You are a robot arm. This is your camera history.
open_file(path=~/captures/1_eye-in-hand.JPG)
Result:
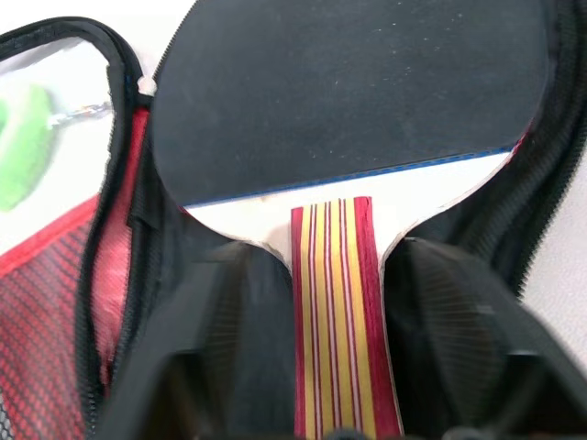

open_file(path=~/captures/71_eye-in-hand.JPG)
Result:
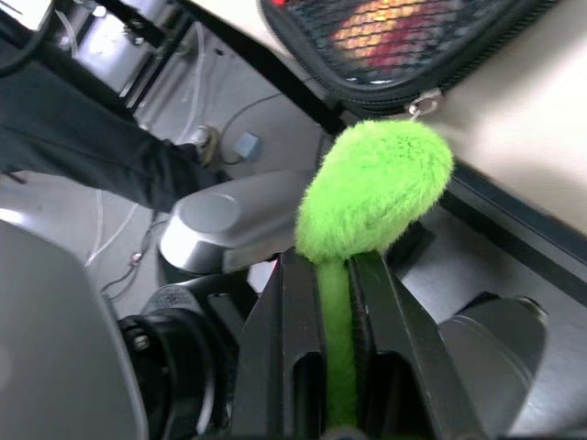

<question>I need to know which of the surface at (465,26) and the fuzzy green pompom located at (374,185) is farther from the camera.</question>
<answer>The surface at (465,26).</answer>
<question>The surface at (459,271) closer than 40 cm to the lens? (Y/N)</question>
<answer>N.</answer>
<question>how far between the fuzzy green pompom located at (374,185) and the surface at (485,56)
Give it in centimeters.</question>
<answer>9.7 cm.</answer>
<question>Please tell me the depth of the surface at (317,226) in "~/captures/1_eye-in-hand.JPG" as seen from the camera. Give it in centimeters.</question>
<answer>11.1 cm.</answer>
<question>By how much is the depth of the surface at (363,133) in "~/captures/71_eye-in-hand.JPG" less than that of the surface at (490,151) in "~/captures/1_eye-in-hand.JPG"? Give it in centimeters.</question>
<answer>3.1 cm.</answer>
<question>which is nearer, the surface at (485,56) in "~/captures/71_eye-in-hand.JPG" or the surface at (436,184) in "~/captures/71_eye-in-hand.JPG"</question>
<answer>The surface at (436,184) in "~/captures/71_eye-in-hand.JPG".</answer>
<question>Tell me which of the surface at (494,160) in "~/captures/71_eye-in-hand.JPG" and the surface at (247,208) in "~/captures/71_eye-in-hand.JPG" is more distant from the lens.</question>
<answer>The surface at (247,208) in "~/captures/71_eye-in-hand.JPG".</answer>
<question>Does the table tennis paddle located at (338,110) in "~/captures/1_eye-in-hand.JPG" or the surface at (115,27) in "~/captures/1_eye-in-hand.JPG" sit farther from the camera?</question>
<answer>The surface at (115,27) in "~/captures/1_eye-in-hand.JPG".</answer>
